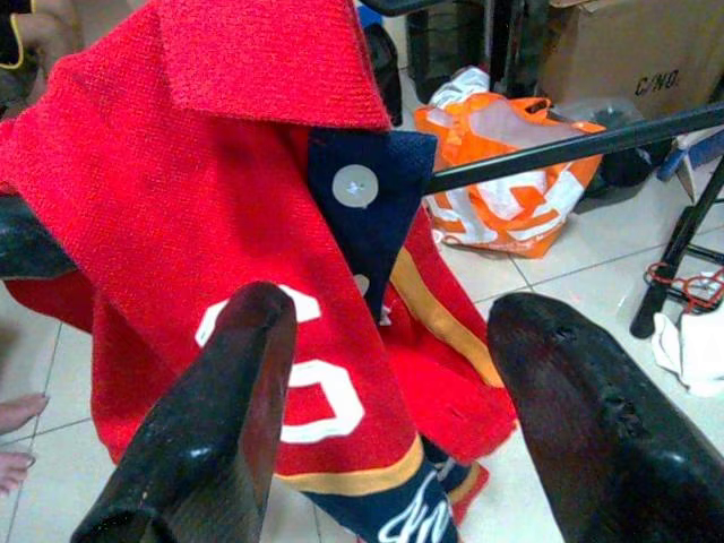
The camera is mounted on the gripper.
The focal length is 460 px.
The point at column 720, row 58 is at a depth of 104.1 cm.
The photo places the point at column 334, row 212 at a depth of 16.3 cm.
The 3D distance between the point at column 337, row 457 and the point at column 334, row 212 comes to 12.6 cm.
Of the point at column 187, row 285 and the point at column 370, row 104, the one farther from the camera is the point at column 187, row 285.
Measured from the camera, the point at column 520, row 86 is 105.3 cm away.
